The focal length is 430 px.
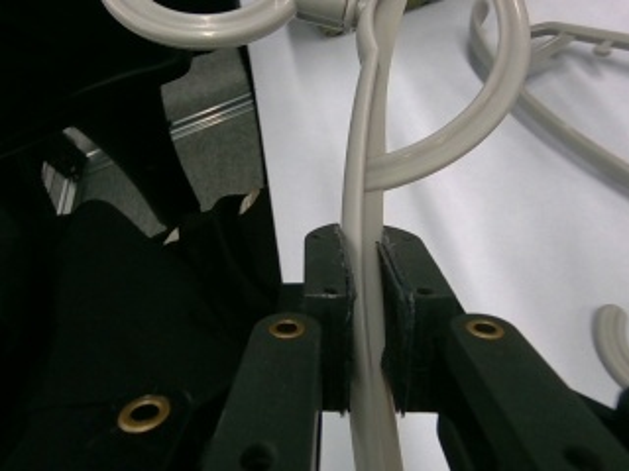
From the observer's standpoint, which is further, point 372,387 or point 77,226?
point 77,226

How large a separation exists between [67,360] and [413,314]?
11.22 inches

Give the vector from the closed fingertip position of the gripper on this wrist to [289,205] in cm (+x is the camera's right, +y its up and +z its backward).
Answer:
(-2.7, 2.7, -17.4)

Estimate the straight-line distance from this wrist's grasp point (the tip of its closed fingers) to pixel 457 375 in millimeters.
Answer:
52

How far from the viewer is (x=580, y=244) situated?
21.4cm

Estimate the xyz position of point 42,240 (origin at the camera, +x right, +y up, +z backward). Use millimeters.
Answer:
(-234, -4, -369)

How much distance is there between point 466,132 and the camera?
9.3 cm

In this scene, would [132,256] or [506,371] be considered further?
[132,256]

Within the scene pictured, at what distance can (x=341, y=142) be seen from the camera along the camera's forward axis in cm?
30.3

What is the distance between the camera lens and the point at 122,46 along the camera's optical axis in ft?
1.238

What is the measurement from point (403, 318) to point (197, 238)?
1.138 feet

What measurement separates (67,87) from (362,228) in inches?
15.90

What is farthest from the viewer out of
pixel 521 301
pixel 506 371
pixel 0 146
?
pixel 0 146

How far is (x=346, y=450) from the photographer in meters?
0.197

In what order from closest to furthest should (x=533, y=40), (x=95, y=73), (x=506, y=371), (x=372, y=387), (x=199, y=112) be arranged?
(x=506, y=371) < (x=372, y=387) < (x=533, y=40) < (x=95, y=73) < (x=199, y=112)

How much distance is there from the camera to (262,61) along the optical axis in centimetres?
38.4

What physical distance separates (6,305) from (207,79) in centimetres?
153.4

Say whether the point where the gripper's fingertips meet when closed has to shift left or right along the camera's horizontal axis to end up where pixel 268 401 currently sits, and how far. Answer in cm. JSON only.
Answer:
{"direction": "left", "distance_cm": 1.7}

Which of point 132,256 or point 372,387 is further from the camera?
point 132,256

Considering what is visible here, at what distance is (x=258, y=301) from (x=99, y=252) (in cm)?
13.5

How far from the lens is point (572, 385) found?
18.3cm

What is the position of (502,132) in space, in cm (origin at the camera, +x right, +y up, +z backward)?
(11.8, 6.5, -26.6)

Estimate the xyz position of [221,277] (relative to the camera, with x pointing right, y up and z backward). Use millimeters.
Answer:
(-82, -37, -376)

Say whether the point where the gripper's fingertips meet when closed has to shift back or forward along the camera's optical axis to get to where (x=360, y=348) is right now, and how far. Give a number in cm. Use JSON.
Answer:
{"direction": "back", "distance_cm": 2.4}

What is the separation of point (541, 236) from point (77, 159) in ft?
5.723

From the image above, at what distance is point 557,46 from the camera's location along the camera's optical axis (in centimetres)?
27.2

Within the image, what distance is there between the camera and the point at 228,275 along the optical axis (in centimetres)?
37.3
